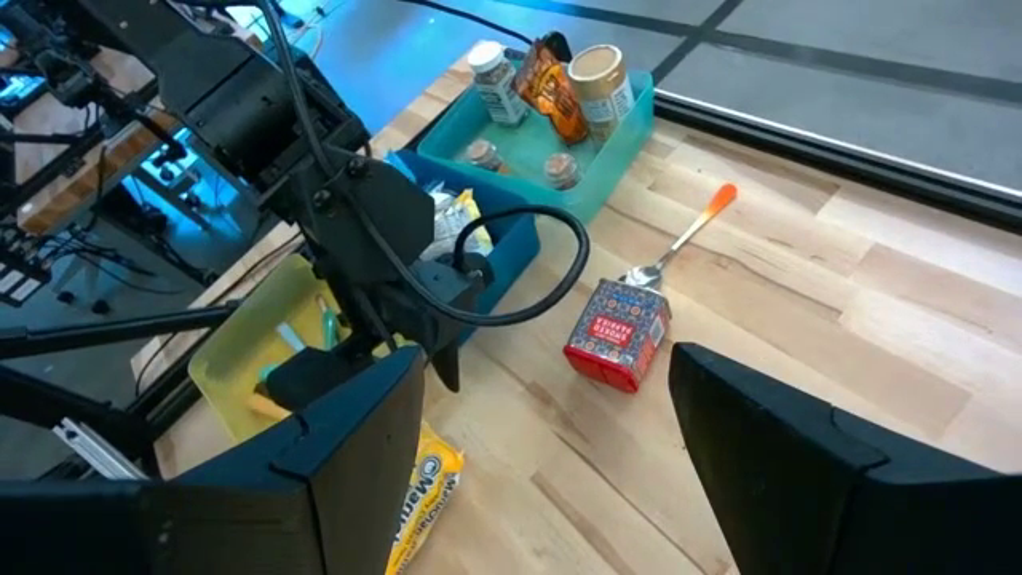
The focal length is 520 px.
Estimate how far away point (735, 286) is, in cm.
47.3
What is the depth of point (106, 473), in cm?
58.2
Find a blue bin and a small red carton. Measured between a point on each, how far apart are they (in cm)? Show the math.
Blue bin: pixel (513, 230), depth ≈ 52.9 cm
Small red carton: pixel (615, 337), depth ≈ 44.1 cm
Difference in the image plane ≈ 13.1 cm
Depth difference = 52.9 − 44.1 = 8.8 cm
Total distance = √(difference in the image plane² + depth difference²) = √(13.1² + 8.8²) = 15.8 cm
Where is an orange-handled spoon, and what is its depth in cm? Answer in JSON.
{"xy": [644, 277], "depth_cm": 50.2}
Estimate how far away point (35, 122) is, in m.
1.597
